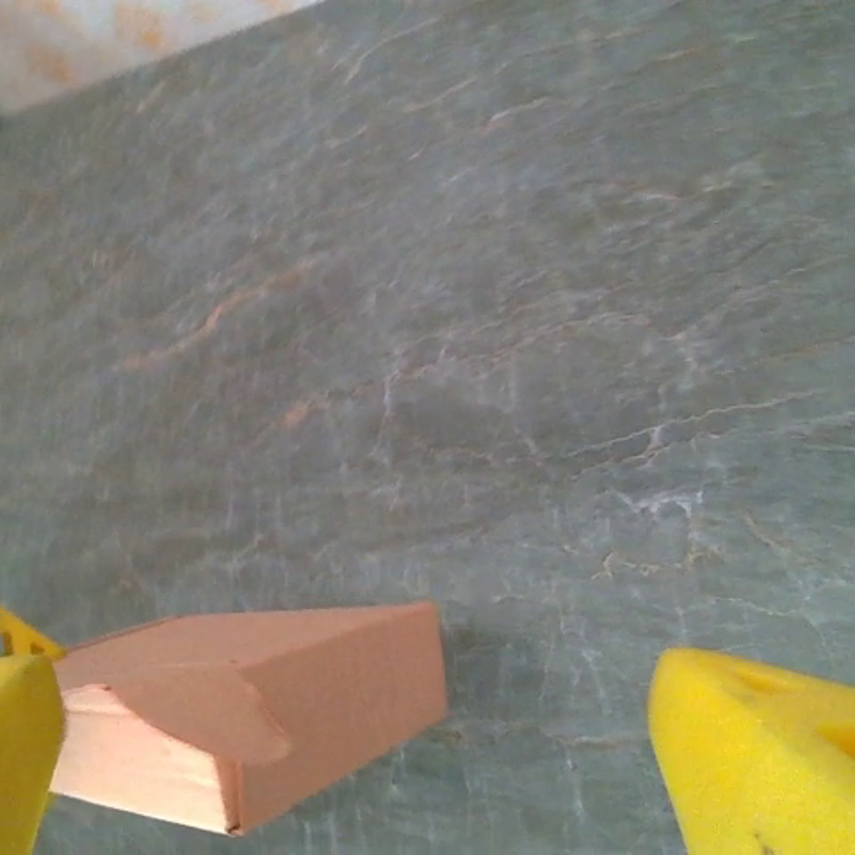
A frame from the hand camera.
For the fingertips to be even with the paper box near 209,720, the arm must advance 5.2 centimeters.
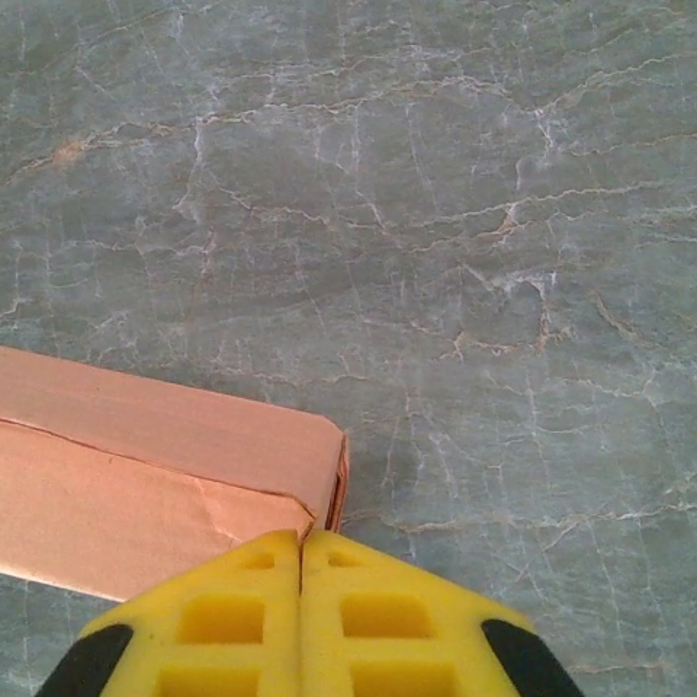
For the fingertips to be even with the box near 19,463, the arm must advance 2.0 centimeters.
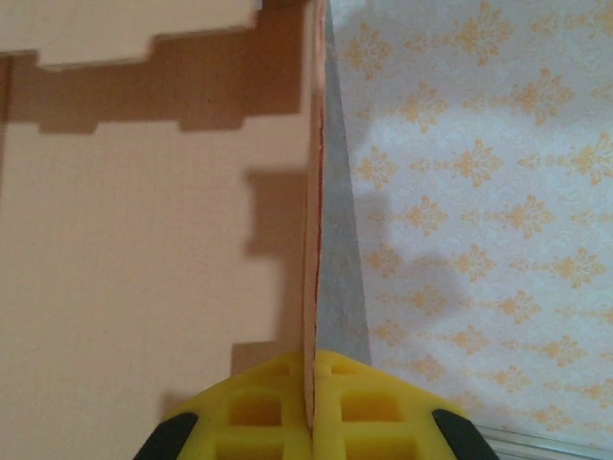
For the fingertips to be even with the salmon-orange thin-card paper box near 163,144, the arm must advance 6.4 centimeters.
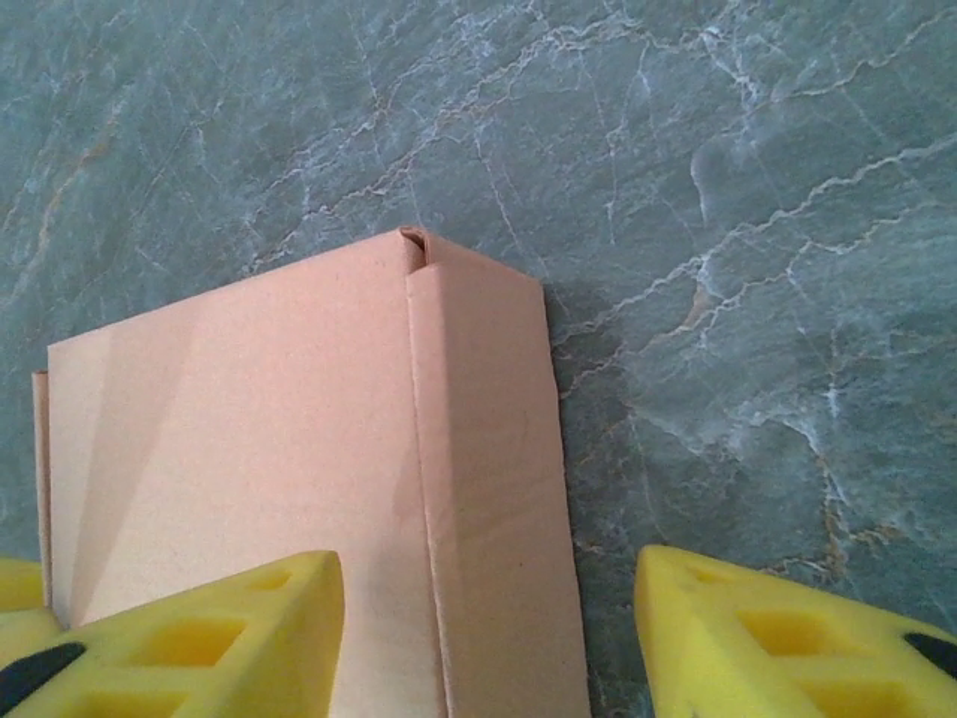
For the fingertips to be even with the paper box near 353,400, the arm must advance 2.1 centimeters.
